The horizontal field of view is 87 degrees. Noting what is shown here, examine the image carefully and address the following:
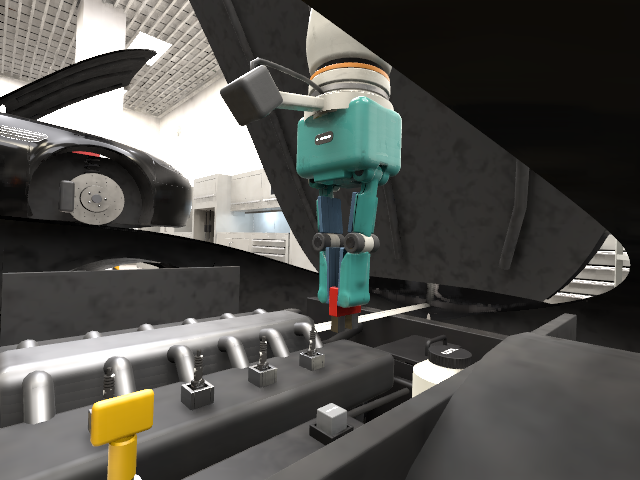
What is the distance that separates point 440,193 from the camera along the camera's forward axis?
1161 mm

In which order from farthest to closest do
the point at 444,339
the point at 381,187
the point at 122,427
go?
1. the point at 381,187
2. the point at 444,339
3. the point at 122,427

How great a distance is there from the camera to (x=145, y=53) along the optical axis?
3073 mm

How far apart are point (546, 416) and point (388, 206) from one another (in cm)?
107.3

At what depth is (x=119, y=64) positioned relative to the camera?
3177mm

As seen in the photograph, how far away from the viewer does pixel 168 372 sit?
655 millimetres

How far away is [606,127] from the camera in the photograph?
73mm

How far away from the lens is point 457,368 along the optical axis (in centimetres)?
55.3

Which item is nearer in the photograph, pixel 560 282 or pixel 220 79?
pixel 560 282

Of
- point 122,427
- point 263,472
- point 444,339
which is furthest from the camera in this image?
point 444,339

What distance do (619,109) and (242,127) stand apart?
24.095 ft

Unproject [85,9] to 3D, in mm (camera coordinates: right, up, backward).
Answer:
(-3582, 3521, -5195)

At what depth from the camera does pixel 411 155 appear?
1.185 meters

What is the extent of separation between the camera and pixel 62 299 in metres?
1.082

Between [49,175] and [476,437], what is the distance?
10.431 feet

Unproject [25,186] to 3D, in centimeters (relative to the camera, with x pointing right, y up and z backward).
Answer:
(-188.1, 34.2, -217.2)

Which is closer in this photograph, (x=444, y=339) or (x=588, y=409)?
(x=588, y=409)

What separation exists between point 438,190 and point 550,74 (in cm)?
117.3

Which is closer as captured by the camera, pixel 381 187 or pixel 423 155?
pixel 423 155

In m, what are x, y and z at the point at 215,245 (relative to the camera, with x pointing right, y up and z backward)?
(-0.491, -0.026, -1.599)

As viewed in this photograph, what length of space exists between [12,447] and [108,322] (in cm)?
85.4

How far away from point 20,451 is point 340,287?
1.452ft

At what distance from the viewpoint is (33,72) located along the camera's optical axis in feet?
25.843
